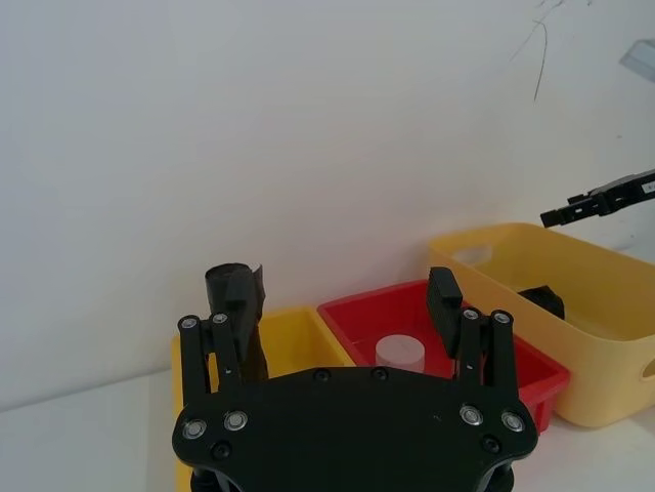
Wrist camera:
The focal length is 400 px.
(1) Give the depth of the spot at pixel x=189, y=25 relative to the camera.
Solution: About 15.8 in.
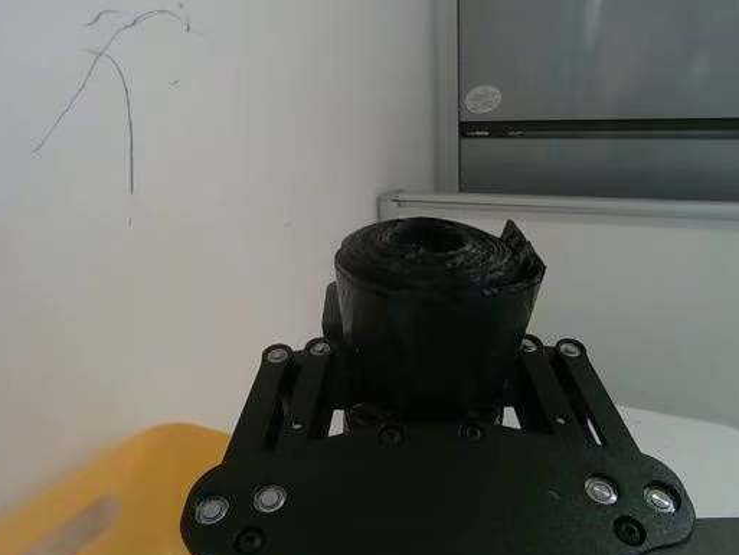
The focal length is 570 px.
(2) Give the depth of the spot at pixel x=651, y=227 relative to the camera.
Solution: About 27.8 in.
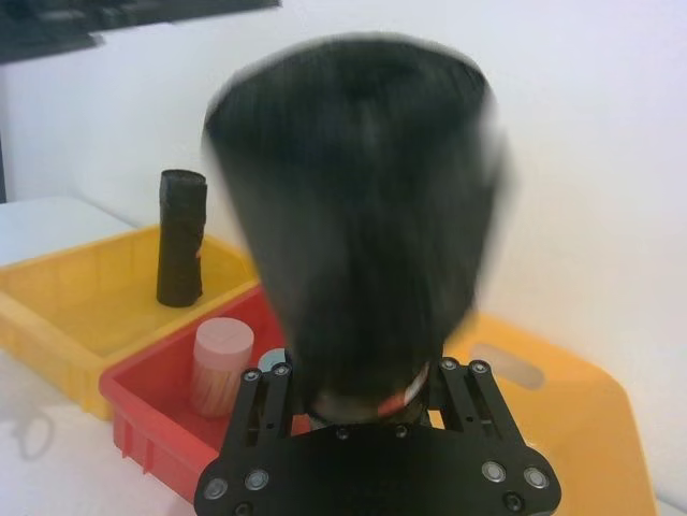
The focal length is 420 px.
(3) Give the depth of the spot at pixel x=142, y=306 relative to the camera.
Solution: About 19.6 in.
